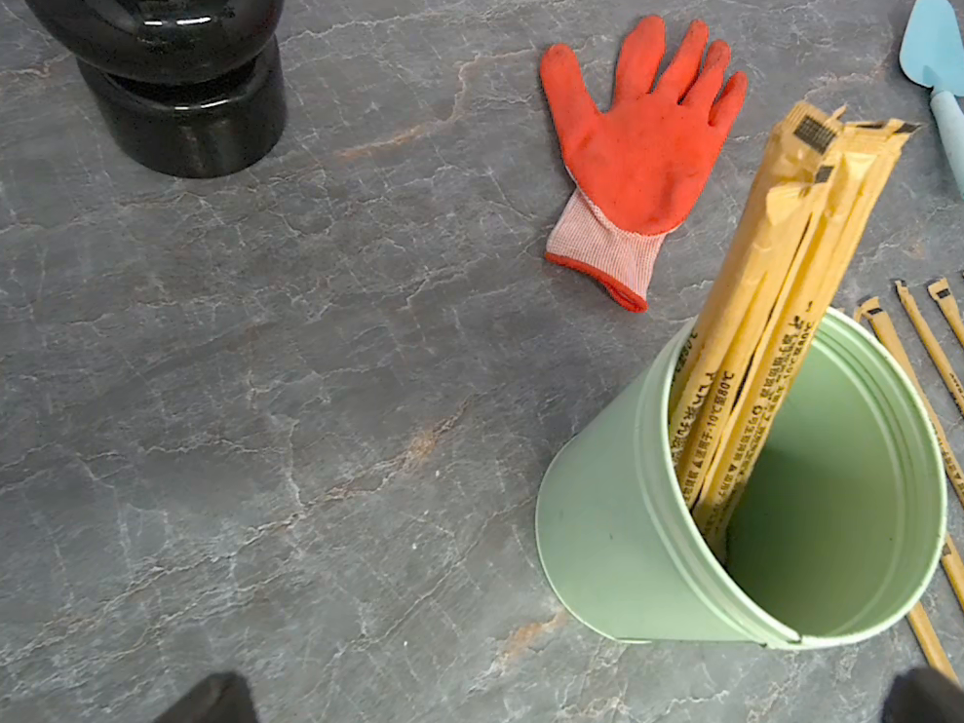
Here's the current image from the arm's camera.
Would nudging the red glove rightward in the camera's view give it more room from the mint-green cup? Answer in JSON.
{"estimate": "no"}

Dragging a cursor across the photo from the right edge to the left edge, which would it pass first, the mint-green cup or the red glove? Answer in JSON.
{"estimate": "the mint-green cup"}

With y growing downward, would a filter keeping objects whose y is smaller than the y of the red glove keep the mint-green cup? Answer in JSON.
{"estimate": "no"}

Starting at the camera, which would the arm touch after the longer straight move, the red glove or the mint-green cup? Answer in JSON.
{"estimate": "the red glove"}

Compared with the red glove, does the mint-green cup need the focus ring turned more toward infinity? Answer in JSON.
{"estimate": "no"}

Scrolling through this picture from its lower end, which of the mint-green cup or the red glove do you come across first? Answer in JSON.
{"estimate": "the mint-green cup"}

